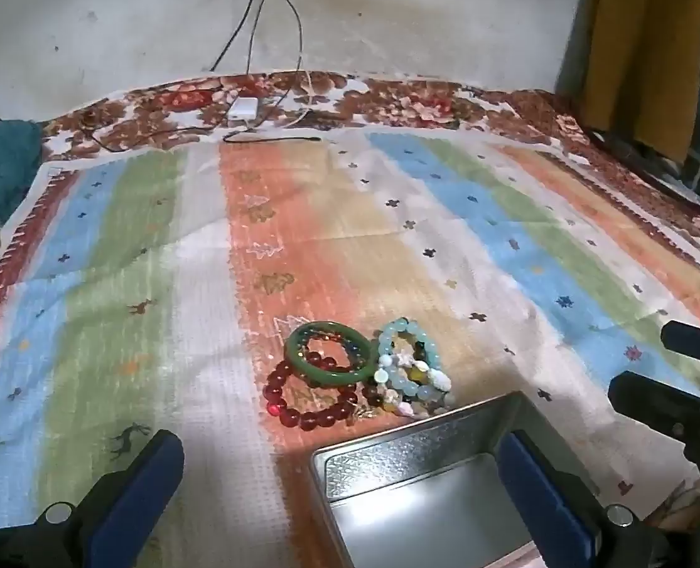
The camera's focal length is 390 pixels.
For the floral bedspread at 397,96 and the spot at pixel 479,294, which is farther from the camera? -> The floral bedspread at 397,96
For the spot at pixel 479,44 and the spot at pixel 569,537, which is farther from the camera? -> The spot at pixel 479,44
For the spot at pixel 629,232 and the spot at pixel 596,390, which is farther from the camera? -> The spot at pixel 629,232
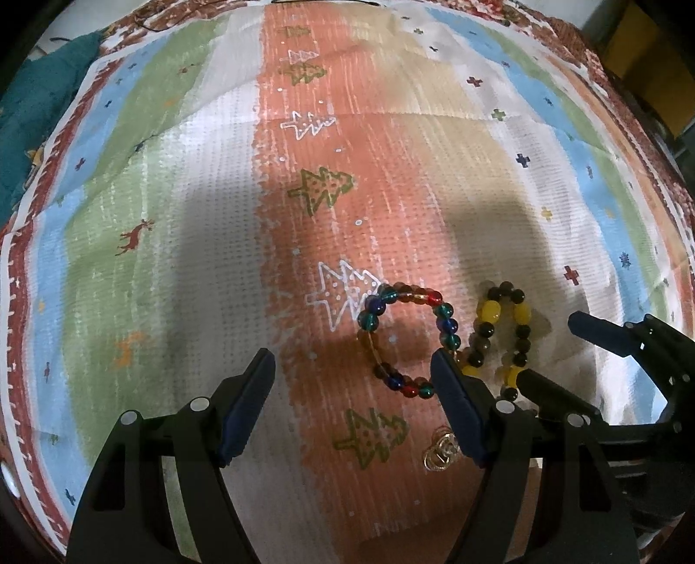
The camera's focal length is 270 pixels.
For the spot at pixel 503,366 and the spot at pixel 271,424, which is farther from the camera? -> The spot at pixel 503,366
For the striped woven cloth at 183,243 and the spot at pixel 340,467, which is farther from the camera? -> The striped woven cloth at 183,243
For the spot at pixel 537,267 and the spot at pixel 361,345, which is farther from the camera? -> The spot at pixel 537,267
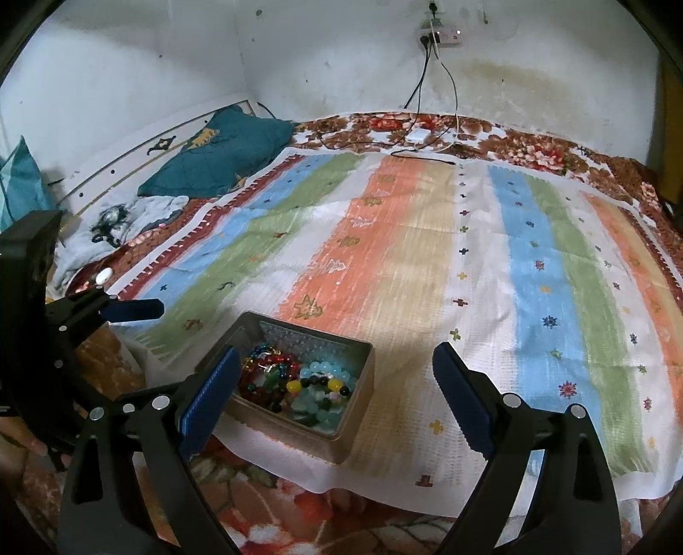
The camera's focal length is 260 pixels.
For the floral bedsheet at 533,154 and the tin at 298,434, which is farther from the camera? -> The floral bedsheet
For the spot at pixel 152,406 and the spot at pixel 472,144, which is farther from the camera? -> The spot at pixel 472,144
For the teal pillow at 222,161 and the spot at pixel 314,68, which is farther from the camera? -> The spot at pixel 314,68
